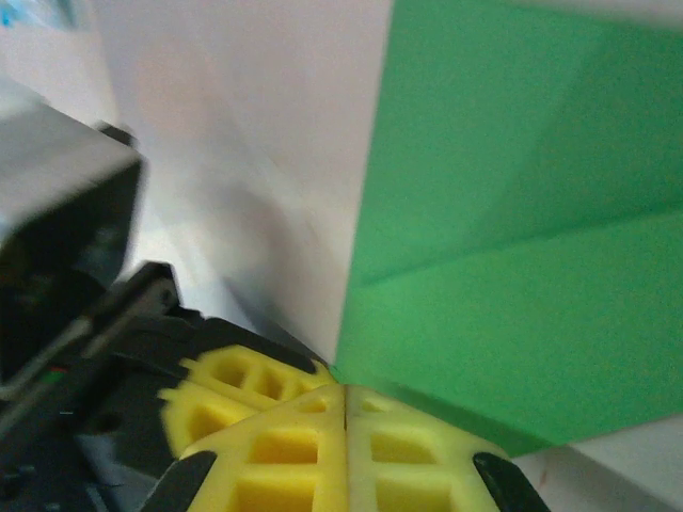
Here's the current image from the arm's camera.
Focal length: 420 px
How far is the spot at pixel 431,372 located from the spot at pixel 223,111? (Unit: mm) approx. 109 millimetres
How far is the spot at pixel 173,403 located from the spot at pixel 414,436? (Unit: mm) approx. 66 millimetres
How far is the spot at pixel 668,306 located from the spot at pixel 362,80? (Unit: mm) approx. 72 millimetres
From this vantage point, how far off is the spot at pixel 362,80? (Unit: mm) approx. 94 millimetres
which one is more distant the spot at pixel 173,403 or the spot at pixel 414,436 the spot at pixel 173,403
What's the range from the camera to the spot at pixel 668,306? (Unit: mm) approx. 62 millimetres
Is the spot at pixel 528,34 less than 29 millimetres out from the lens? no
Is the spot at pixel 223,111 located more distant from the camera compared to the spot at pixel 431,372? yes
